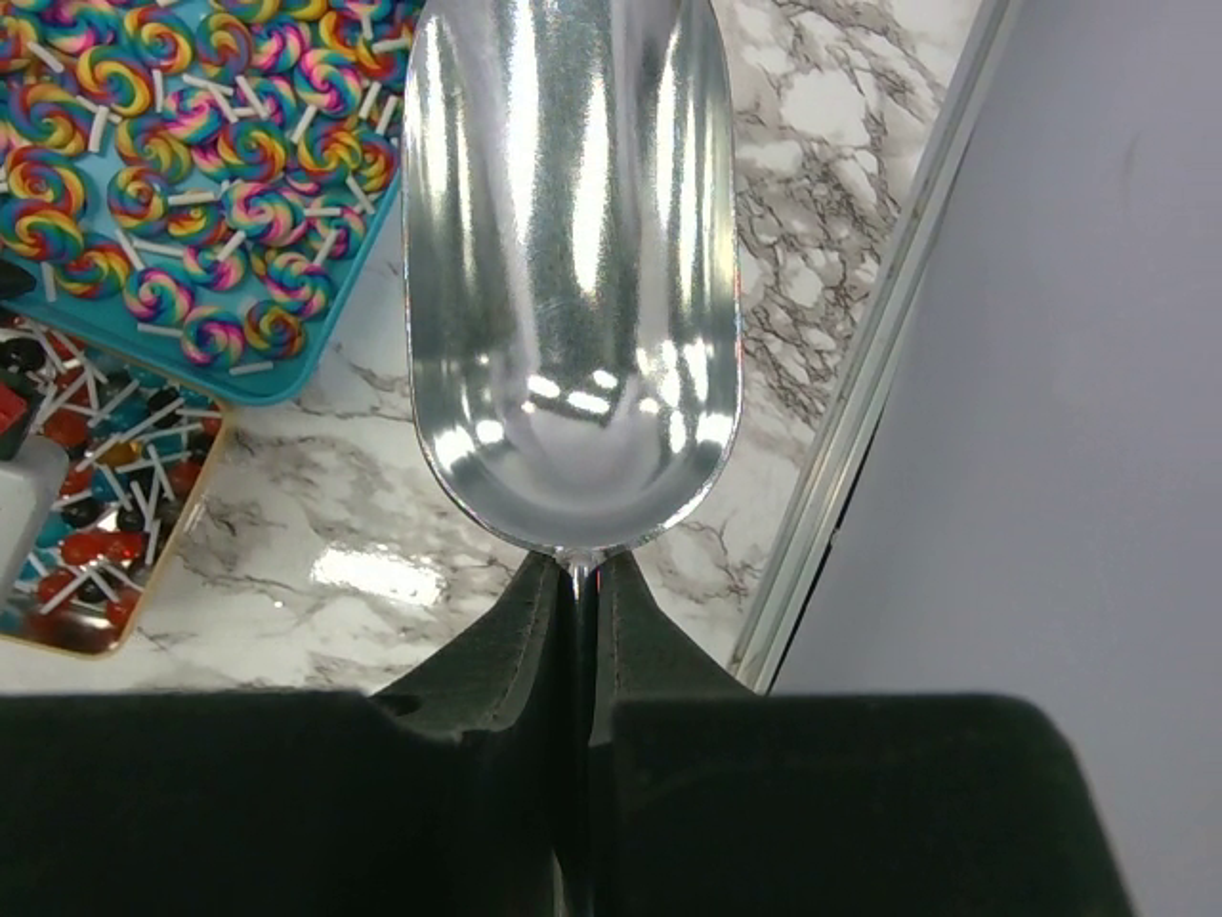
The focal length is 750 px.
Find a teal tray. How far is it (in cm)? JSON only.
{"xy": [104, 323], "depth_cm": 30.2}
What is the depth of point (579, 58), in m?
0.116
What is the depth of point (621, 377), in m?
0.124
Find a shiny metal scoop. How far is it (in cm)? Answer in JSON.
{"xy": [575, 323], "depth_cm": 12.2}
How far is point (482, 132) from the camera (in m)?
0.119
